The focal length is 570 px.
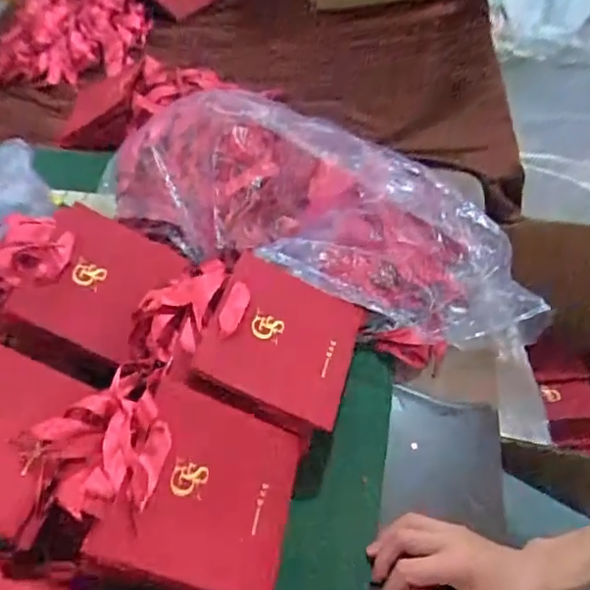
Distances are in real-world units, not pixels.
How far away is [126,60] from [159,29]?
0.095 meters

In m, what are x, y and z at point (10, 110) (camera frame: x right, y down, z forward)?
(-0.480, -0.312, 0.965)

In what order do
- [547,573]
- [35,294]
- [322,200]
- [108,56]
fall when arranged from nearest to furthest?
[547,573], [35,294], [322,200], [108,56]

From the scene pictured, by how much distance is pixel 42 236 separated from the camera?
561 millimetres

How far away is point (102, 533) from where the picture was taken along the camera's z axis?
42.5cm

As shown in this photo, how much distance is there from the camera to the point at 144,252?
0.605 meters

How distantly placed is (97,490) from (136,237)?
0.904ft

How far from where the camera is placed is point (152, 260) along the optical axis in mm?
610

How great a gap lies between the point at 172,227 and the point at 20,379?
23.0cm

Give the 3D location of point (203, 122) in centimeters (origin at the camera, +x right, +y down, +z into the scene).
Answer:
(-9.9, -18.6, 61.8)

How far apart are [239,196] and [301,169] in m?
0.114

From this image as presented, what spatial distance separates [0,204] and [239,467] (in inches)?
17.79

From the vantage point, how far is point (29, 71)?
949mm

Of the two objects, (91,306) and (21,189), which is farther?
(21,189)

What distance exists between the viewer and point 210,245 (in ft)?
2.112

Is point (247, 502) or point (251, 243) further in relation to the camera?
point (251, 243)

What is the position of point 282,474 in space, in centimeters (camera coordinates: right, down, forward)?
(-1.1, 15.7, 50.1)

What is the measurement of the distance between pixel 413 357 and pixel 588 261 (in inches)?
17.19

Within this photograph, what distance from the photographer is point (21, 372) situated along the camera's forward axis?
52.1cm

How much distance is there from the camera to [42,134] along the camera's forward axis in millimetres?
1016

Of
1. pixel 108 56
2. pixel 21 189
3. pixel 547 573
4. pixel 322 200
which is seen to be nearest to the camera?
pixel 547 573

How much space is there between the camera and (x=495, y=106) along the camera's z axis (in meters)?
0.971

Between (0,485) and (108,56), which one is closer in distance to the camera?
(0,485)
